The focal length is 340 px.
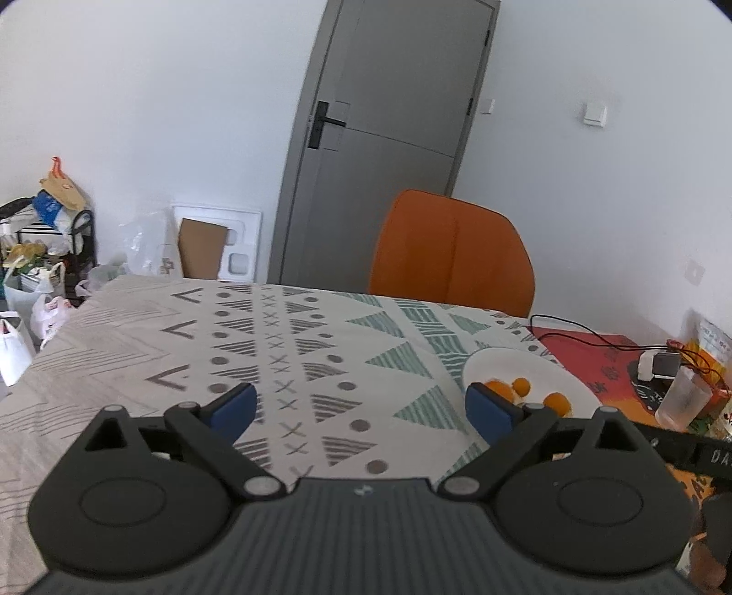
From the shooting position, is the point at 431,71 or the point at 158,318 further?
the point at 431,71

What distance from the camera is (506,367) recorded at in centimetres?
39.9

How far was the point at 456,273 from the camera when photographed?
858mm

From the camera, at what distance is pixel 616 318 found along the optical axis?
79.9cm

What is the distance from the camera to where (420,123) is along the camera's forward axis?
5.023 ft

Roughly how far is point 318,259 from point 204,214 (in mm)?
633

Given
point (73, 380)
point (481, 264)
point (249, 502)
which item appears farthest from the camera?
point (481, 264)

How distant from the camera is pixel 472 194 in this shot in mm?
1559

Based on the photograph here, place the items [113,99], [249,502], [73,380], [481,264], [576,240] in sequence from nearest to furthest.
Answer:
1. [249,502]
2. [73,380]
3. [481,264]
4. [576,240]
5. [113,99]

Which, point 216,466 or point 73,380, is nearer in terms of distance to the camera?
point 216,466

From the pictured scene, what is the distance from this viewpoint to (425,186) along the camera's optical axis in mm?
1702

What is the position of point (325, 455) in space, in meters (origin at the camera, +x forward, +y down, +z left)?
(0.259, 0.122, 0.031)

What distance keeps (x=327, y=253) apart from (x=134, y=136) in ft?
3.891

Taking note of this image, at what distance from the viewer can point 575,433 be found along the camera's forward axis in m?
0.080

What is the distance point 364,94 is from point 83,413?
1.637 meters

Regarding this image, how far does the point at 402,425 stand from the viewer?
12.07 inches

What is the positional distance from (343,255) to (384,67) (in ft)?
3.288

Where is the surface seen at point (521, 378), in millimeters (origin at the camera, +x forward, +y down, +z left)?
(378, 89, -194)

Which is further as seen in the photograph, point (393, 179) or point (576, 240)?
point (393, 179)

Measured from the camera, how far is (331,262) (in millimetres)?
1776

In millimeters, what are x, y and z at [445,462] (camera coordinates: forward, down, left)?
(275, 140, -74)

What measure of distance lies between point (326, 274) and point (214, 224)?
64.4 cm

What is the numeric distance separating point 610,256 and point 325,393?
3.177ft
